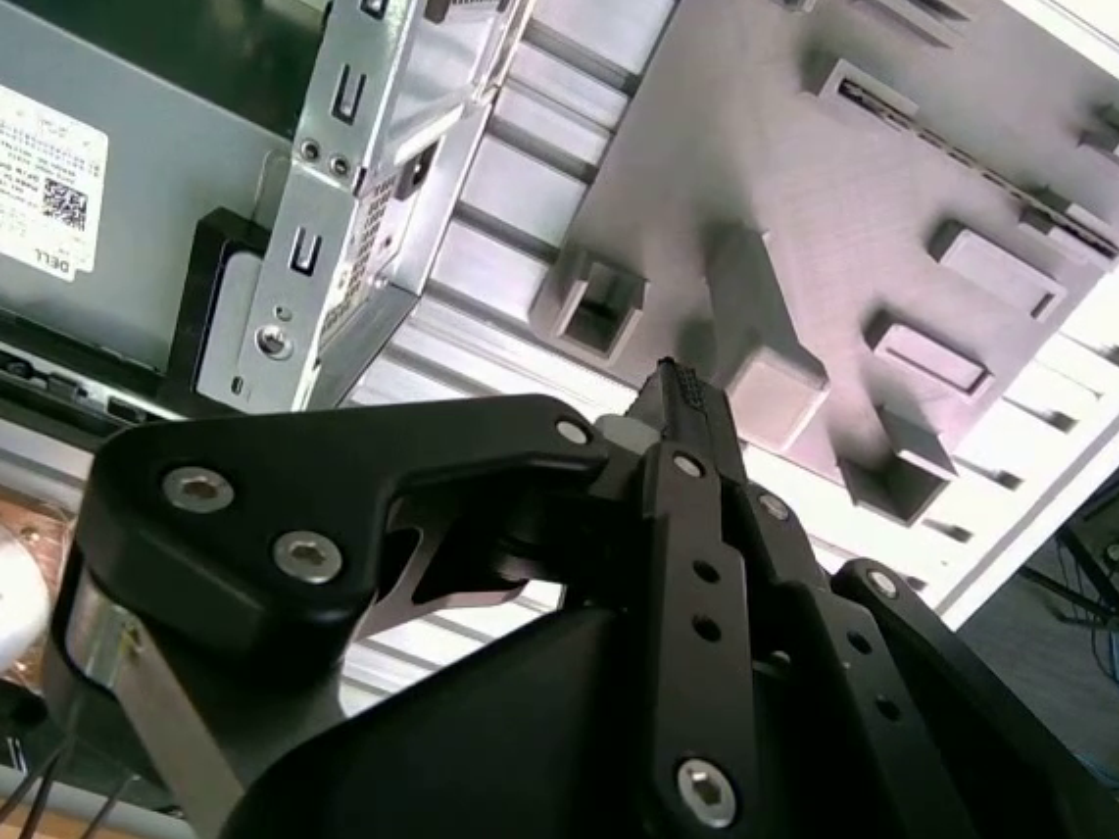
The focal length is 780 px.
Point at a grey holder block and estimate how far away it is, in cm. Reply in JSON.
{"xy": [1025, 289], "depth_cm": 33.5}
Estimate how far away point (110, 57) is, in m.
0.17
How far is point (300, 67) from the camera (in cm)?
23.2
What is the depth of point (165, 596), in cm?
7.2
